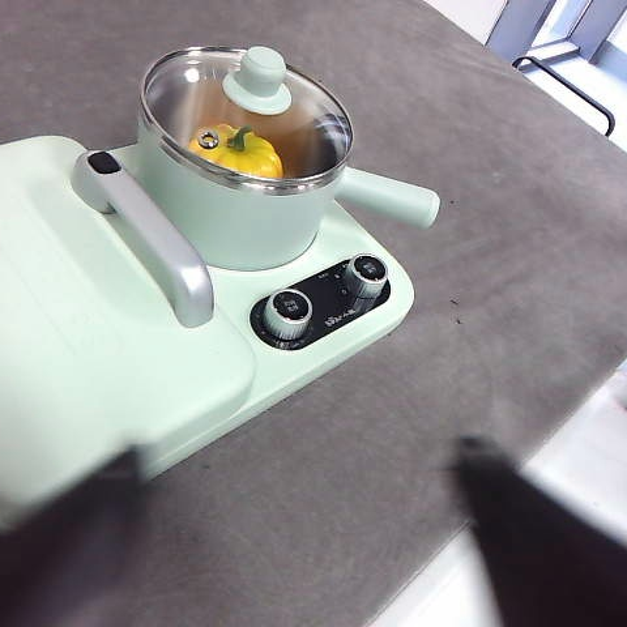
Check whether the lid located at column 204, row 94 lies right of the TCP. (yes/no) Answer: no
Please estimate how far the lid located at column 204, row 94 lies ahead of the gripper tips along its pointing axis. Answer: 38.1 cm
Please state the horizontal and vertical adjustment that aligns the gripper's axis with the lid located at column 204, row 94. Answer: 7.6 cm left, 6.9 cm up
